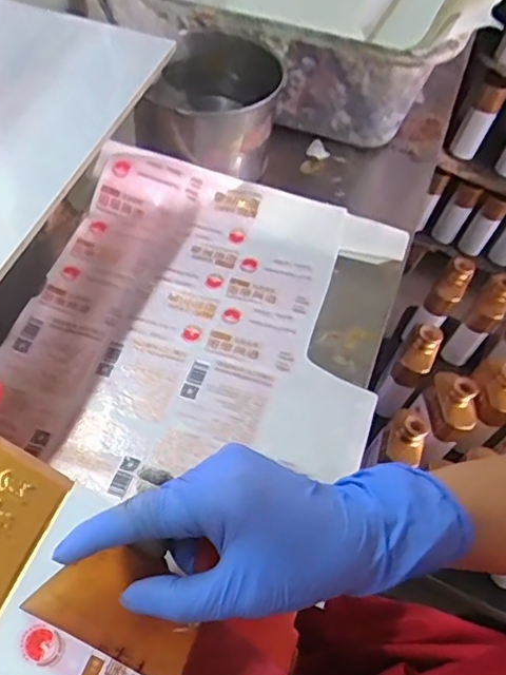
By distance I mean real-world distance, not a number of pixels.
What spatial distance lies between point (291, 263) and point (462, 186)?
0.941m

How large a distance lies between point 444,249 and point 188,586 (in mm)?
1395

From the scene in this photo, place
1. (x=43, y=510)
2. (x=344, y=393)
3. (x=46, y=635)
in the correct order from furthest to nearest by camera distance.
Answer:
(x=344, y=393)
(x=43, y=510)
(x=46, y=635)

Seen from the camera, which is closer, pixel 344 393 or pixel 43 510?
pixel 43 510

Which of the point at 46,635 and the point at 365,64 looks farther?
the point at 365,64

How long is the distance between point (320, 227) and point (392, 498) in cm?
39.3

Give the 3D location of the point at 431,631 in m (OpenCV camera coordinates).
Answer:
(0.146, 0.245, 0.475)

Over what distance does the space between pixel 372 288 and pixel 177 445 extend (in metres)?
0.251

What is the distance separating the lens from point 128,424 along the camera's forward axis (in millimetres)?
454

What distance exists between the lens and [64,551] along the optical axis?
0.231 m

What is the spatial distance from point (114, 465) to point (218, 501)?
0.222m

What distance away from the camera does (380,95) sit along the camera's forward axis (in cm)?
68.2

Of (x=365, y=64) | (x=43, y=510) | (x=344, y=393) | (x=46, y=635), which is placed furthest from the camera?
(x=365, y=64)

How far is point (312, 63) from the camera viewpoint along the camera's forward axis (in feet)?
2.244

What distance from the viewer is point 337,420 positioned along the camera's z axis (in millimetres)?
487

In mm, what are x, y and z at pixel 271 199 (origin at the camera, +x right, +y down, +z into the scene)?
(8, -112, 638)

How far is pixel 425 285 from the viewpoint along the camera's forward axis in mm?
1563

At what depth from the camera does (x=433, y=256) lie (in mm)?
1538

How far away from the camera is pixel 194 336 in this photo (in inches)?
20.66

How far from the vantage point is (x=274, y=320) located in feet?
1.802

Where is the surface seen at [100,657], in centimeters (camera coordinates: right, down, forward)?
(-6.8, 14.4, 23.6)

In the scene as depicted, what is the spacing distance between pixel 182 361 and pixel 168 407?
4.8cm

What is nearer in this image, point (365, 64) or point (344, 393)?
point (344, 393)
